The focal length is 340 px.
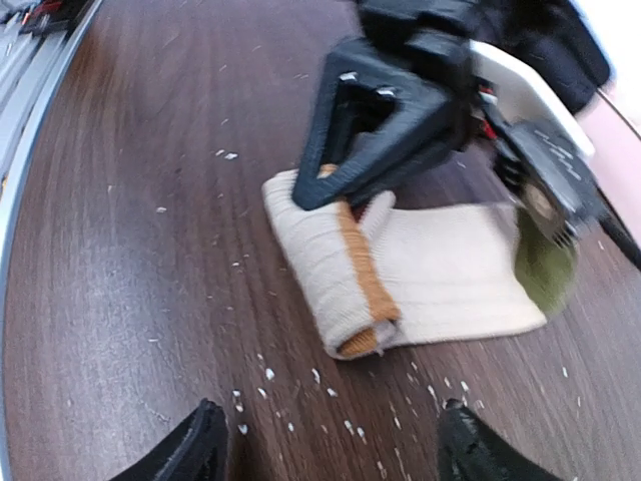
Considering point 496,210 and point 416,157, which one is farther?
point 496,210

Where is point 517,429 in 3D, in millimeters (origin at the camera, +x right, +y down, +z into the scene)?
(95, 94, 131)

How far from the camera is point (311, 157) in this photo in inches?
5.92

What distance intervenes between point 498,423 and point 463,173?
166 mm

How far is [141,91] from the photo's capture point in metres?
0.20

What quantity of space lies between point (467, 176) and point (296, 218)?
5.68 inches

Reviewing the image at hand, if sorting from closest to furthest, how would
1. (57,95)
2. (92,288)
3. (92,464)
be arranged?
1. (92,464)
2. (92,288)
3. (57,95)

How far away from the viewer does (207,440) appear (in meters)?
0.07

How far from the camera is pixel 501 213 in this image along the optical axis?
0.20 meters

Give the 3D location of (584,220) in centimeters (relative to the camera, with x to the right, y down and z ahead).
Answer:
(9.6, -0.6, 10.1)

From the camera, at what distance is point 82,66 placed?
203mm

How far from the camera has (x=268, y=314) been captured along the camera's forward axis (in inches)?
5.44

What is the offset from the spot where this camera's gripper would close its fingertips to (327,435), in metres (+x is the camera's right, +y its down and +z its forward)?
(-0.001, 0.021, 0.023)

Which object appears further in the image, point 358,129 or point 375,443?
point 358,129

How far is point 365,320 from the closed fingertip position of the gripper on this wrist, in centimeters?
3.8

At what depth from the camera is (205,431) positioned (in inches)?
2.91

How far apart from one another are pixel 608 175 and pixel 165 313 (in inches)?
16.31

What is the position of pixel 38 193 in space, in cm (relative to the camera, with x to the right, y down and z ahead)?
(-15.5, -2.4, 13.7)

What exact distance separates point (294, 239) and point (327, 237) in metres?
0.01

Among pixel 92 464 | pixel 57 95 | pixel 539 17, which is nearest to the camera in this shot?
pixel 92 464

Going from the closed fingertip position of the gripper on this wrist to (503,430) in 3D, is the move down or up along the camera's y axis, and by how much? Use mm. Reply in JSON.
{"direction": "down", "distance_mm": 37}

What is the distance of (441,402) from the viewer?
13.3 cm

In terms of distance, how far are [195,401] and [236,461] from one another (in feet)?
0.09

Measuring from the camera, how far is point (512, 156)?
0.414ft

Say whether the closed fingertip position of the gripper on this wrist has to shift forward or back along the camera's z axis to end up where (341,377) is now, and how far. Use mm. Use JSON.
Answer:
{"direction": "forward", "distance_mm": 38}

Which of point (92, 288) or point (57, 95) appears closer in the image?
point (92, 288)

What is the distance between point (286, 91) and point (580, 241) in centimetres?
26.5
